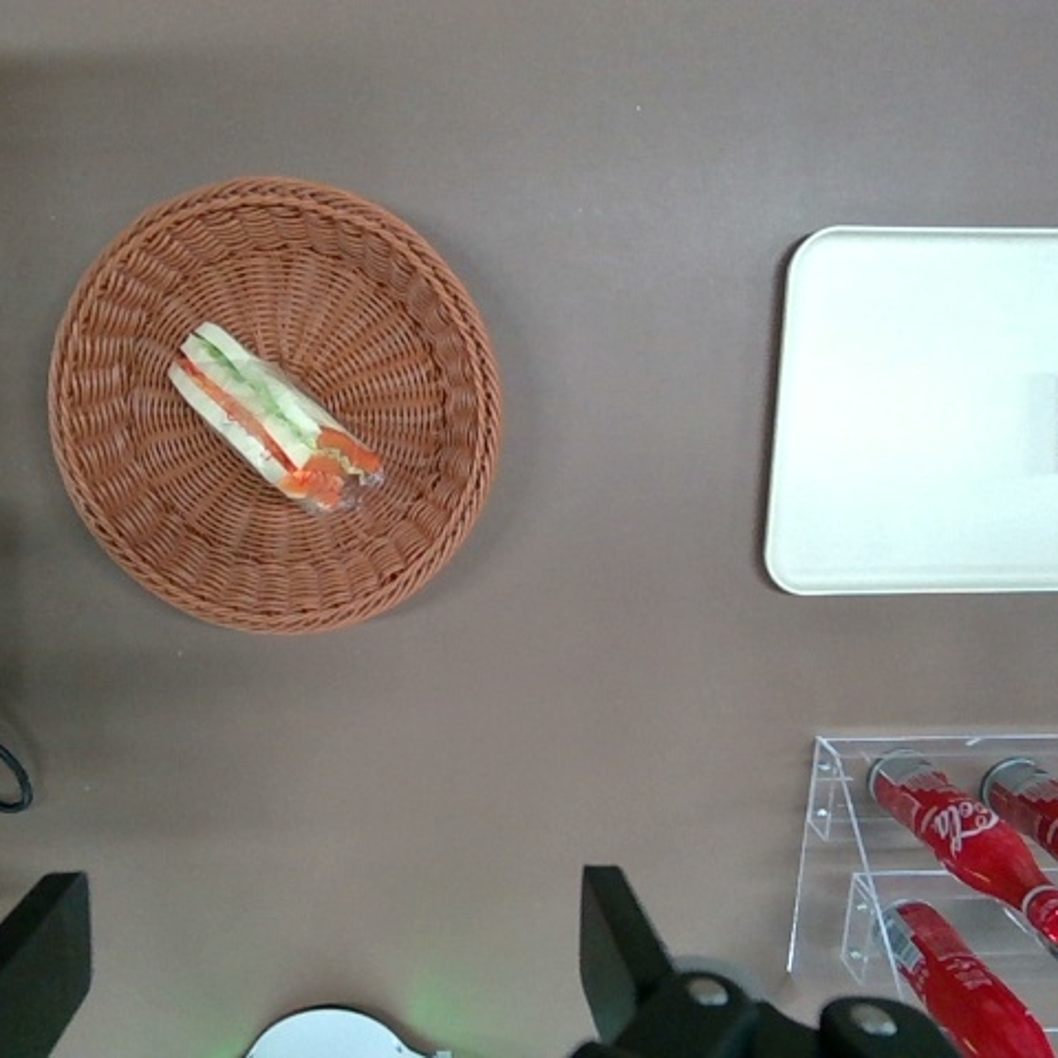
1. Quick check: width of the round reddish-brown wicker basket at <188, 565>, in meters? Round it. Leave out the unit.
0.29
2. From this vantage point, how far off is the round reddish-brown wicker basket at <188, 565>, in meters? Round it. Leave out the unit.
0.59
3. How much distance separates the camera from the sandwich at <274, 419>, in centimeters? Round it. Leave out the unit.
50
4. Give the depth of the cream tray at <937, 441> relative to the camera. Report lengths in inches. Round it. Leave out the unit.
25
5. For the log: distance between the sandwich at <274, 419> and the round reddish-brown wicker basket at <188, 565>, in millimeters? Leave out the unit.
153
